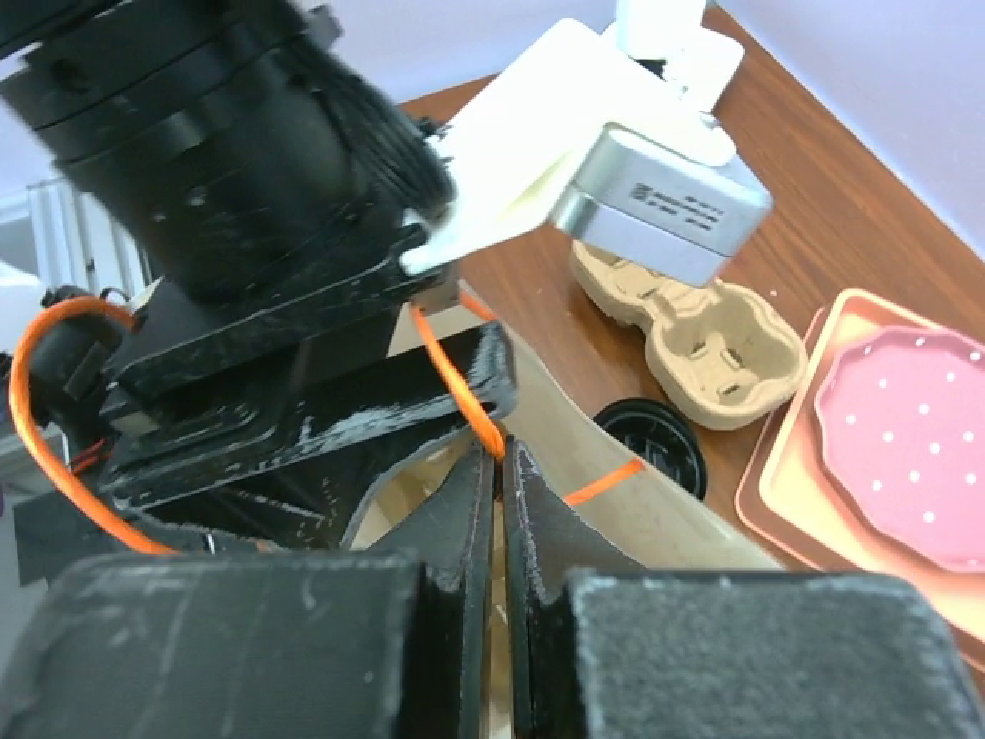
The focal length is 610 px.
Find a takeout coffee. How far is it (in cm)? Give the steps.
Position in the image: (654, 447)
Opposite edges: (616, 402), (705, 468)
Apparent size = √((705 − 616)² + (468 − 402)²) = 111 px
Actual size ≈ 7.7 cm
Depth = focal length × actual size ÷ apparent size = 610 × 7.7 ÷ 111 = 42.3 cm
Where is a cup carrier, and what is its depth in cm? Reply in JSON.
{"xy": [693, 331], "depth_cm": 48.9}
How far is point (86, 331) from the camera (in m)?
0.40
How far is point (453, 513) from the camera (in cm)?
9.7
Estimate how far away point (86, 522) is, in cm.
45.8
